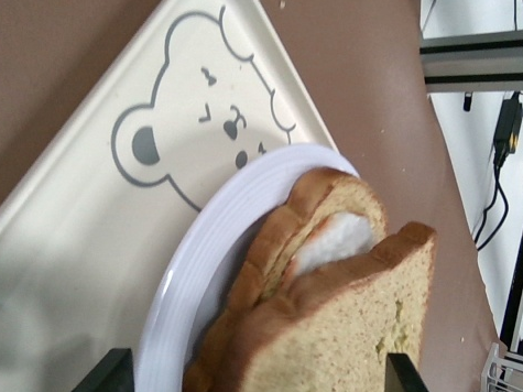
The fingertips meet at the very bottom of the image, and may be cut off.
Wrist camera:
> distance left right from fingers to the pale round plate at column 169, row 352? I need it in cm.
left by 3.7 centimeters
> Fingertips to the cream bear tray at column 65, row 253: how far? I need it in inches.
roughly 3.5 inches
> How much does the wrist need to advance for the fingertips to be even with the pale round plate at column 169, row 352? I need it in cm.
roughly 0.7 centimeters
